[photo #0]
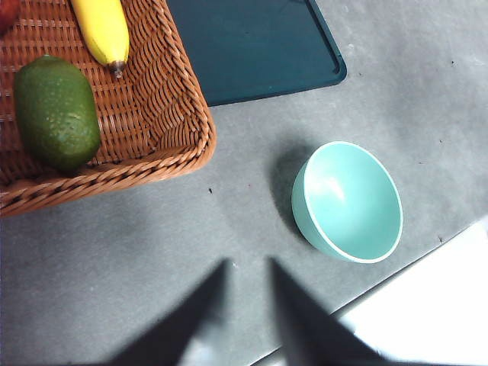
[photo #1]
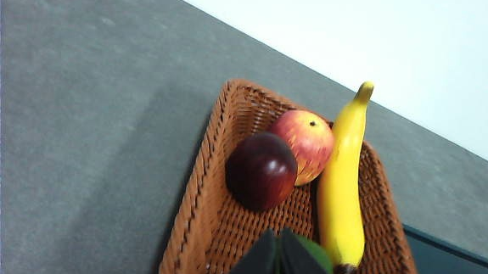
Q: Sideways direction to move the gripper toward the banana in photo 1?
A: Right.
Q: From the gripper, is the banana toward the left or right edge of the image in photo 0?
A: Left.
